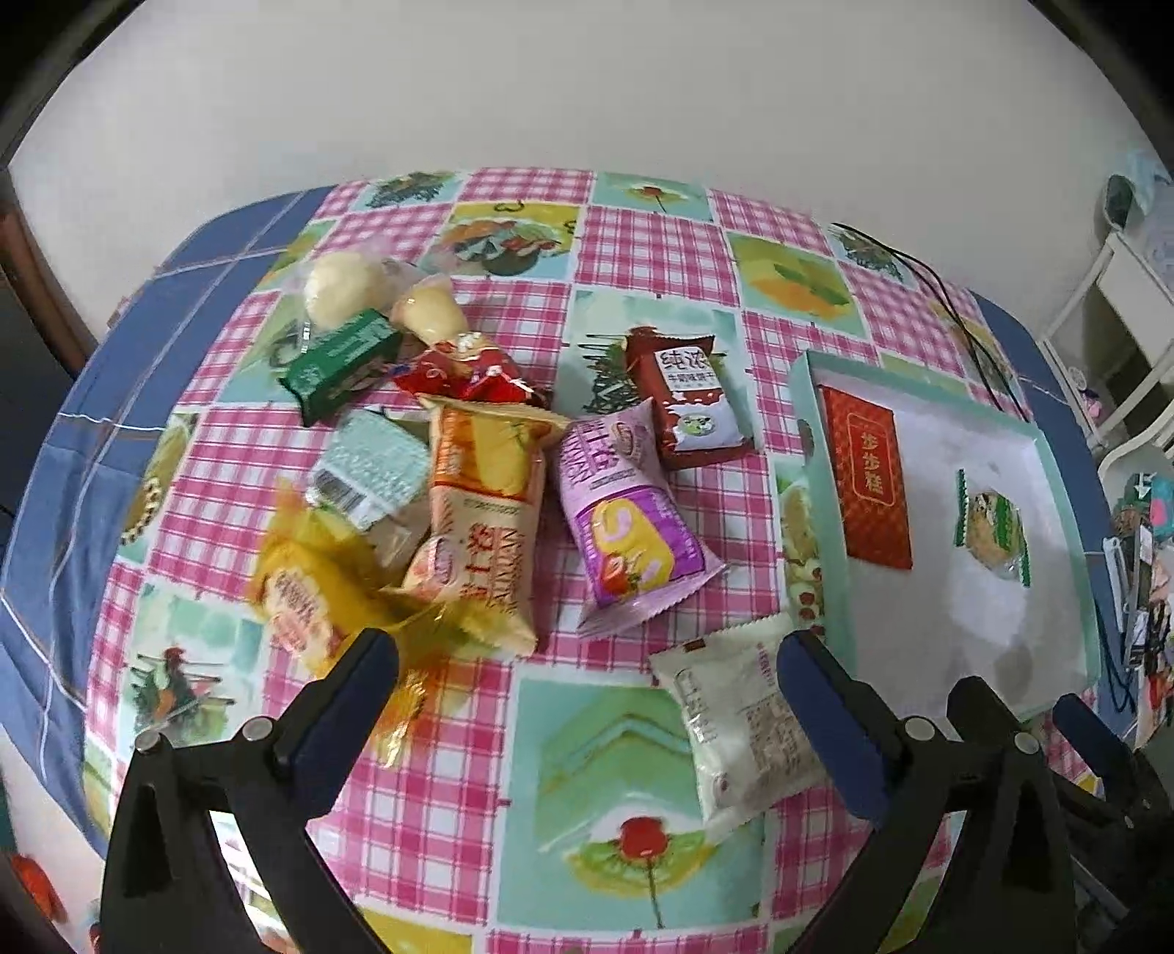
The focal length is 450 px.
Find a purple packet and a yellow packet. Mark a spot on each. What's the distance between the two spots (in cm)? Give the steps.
Purple packet: pixel (646, 561), depth ≈ 17.3 cm
Yellow packet: pixel (475, 558), depth ≈ 16.5 cm
Gap in the image plane ≈ 6.5 cm
Depth gap = 17.3 - 16.5 = 0.8 cm
Straight-line distance = √(gap in the image plane² + depth gap²) = √(6.5² + 0.8²) = 6.5 cm
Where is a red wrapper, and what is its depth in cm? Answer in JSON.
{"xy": [674, 372], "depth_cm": 23.2}
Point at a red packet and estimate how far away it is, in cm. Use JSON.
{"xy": [862, 432], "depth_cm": 23.8}
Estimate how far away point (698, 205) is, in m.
0.363
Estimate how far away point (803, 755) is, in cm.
15.5
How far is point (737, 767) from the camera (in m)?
0.153
